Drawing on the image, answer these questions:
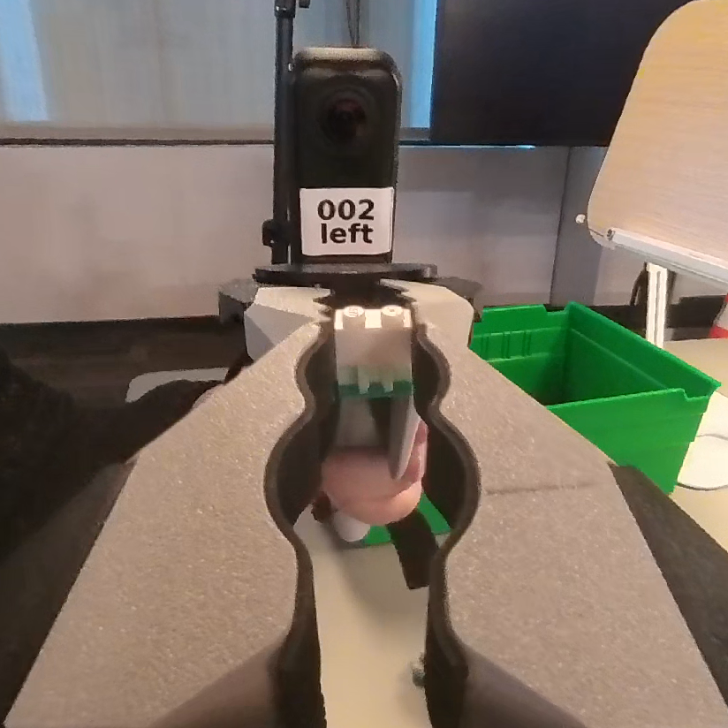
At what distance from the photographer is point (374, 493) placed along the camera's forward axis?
0.863 feet

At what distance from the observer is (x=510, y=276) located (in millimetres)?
3264

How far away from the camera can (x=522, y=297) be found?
3.313m

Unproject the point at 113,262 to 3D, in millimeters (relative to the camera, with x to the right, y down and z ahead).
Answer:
(-1015, -399, 2929)

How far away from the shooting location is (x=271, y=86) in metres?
2.876

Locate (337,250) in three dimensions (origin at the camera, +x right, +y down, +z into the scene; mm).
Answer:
(-12, -48, 312)

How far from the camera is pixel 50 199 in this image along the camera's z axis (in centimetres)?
280.6

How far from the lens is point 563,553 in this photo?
8.1 cm

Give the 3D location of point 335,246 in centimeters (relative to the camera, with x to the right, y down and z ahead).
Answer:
(-1.2, -5.0, 31.1)

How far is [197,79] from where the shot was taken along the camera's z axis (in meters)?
2.831

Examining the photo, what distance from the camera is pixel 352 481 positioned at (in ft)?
0.849

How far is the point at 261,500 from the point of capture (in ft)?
0.294
